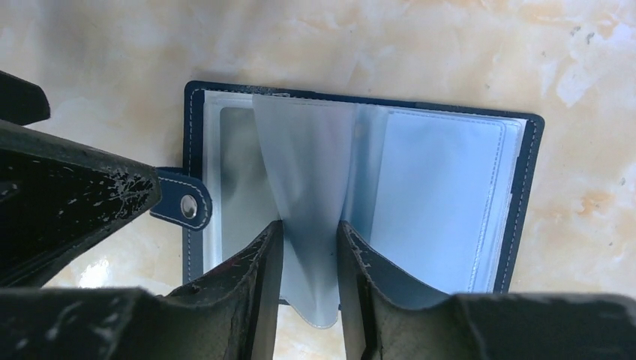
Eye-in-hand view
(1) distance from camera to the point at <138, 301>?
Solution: 1.3 inches
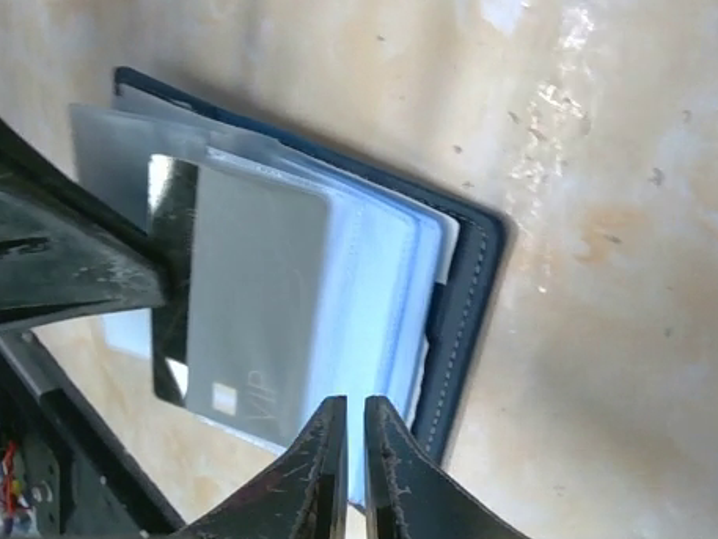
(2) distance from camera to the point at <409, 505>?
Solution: 3.3 inches
